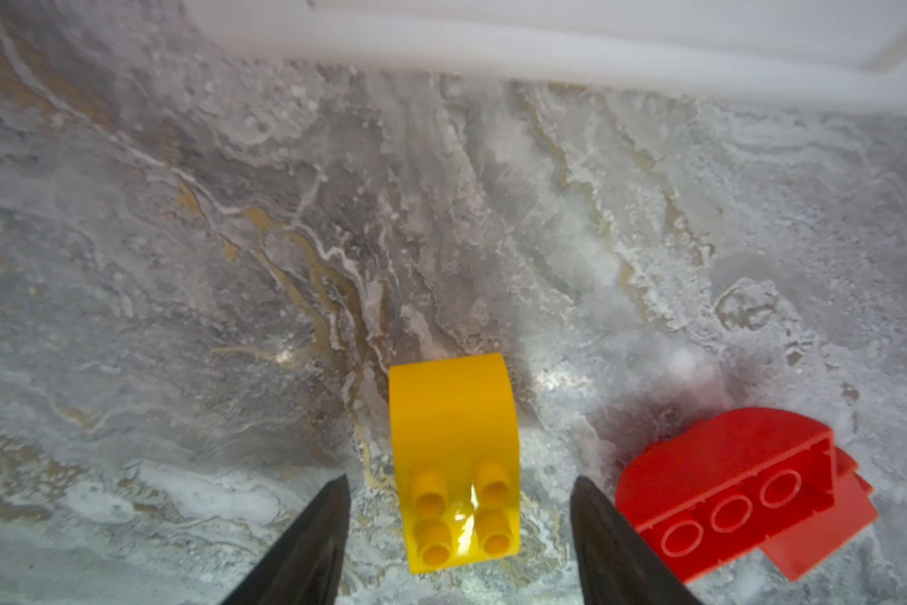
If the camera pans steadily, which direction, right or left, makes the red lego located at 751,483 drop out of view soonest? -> Left.
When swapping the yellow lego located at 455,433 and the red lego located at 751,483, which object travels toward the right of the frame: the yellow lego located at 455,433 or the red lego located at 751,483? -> The yellow lego.
